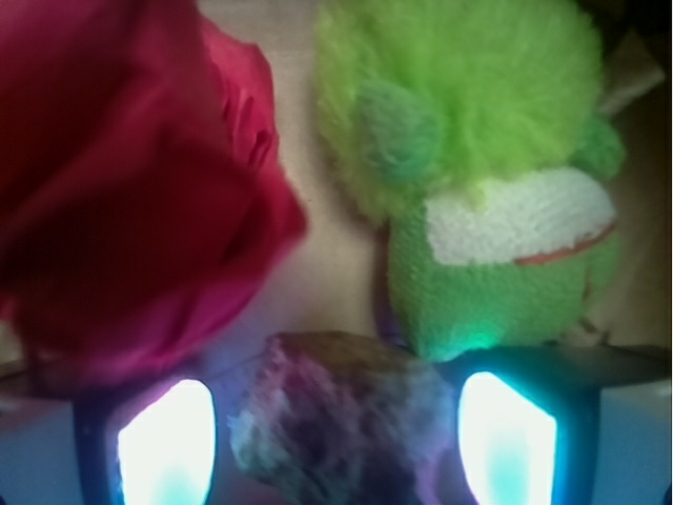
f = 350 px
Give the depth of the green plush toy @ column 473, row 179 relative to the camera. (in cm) approx. 5.3 cm
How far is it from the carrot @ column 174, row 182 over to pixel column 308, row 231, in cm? I don't see any carrot in this image.
